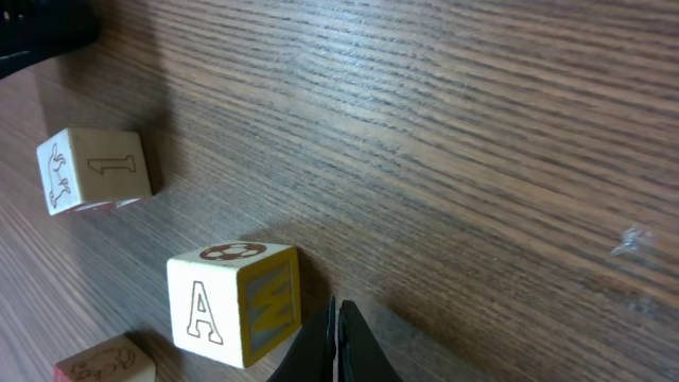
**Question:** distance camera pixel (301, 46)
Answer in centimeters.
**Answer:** 11.1cm.

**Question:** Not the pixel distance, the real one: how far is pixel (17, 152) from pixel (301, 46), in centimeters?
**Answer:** 22.1cm.

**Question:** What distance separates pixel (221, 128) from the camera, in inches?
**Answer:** 5.2in.

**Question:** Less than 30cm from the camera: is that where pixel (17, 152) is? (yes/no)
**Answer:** Yes.

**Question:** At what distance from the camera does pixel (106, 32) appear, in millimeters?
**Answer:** 160mm.

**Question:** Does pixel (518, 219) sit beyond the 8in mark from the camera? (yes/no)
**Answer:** No.

